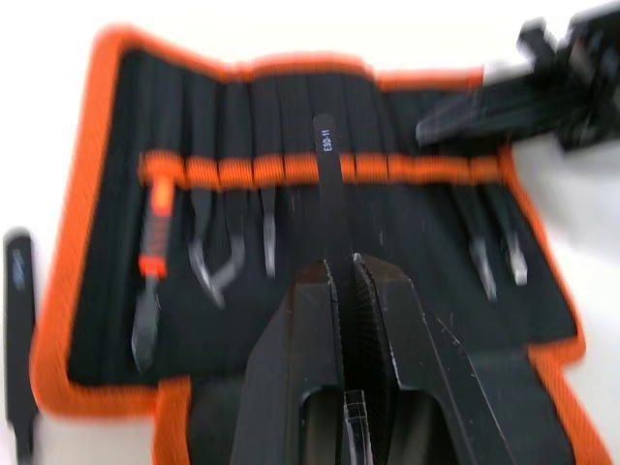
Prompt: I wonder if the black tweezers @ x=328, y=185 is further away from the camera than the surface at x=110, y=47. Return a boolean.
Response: false

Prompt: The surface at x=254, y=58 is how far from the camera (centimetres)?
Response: Depth: 19.5 centimetres.

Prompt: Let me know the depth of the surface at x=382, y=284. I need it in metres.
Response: Approximately 0.074 metres.

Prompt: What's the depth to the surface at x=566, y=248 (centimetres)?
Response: Somewhere near 17.7 centimetres.

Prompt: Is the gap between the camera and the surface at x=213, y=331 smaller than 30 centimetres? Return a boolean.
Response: true

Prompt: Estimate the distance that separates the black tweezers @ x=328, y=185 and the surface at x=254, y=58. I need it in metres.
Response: Around 0.121 metres.

